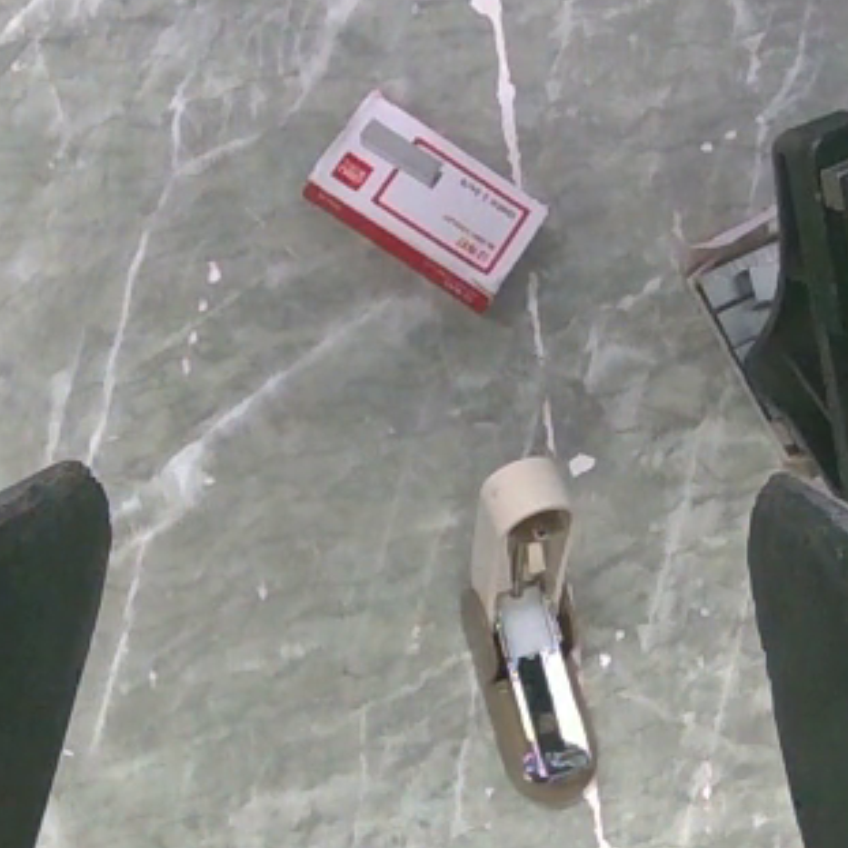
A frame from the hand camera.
teleop here, will the red-and-white box fit between the pads at 0.02 m open?
Answer:
No
how long is the red-and-white box actually, not in the image
(Unit: meters)
Answer:
0.069 m
Need depth of the red-and-white box from the camera. (Unit: meters)
Answer:
0.367 m
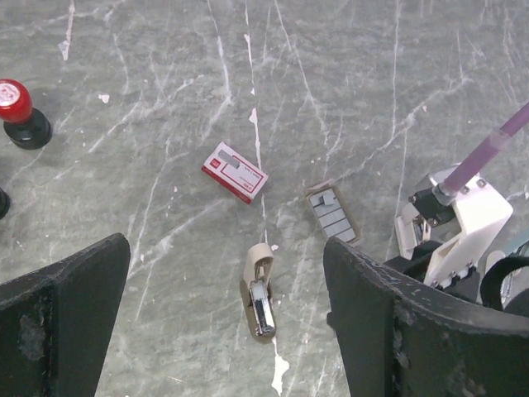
Need depth of the red-and-white box from the camera. (Unit: meters)
Answer:
0.404 m
